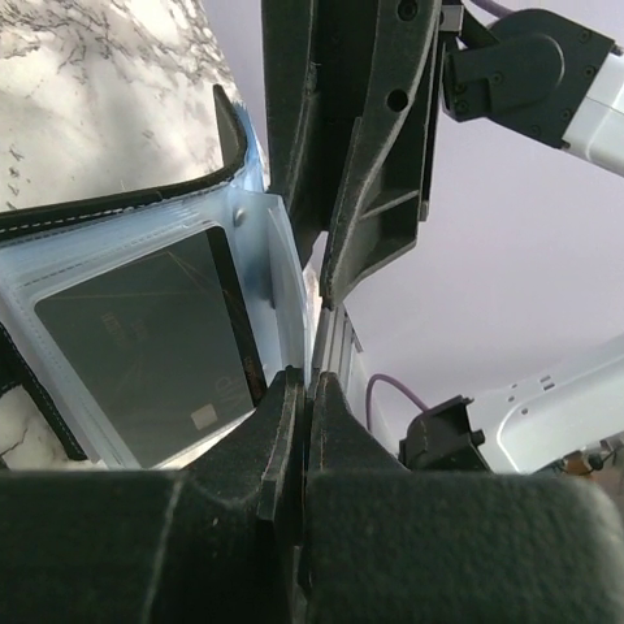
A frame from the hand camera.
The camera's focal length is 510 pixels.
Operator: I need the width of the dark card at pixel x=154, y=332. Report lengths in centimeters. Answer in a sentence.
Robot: That'd be about 5.4 centimeters.
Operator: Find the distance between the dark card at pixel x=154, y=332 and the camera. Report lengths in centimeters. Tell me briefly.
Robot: Roughly 15.8 centimeters.
